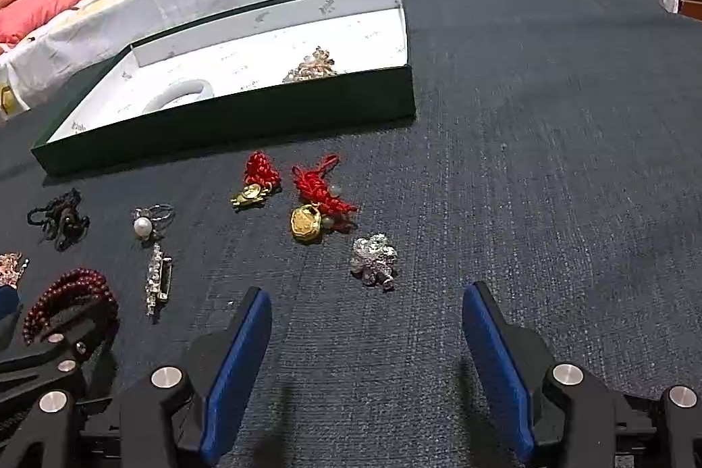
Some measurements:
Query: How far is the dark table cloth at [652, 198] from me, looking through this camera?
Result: About 17.0 centimeters.
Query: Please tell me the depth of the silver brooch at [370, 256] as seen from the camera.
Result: About 16.9 centimeters.
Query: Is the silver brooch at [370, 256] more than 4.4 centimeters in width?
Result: No.
